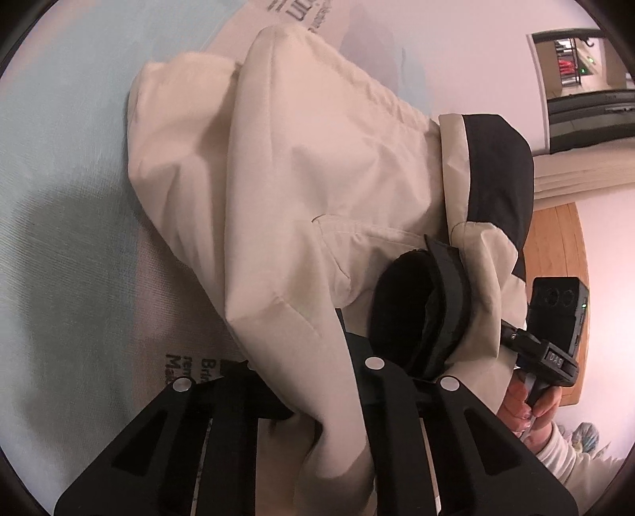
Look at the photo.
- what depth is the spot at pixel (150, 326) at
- 100 mm
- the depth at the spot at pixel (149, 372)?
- 96 mm
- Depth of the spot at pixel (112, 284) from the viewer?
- 86 mm
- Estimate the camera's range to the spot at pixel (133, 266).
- 96 mm
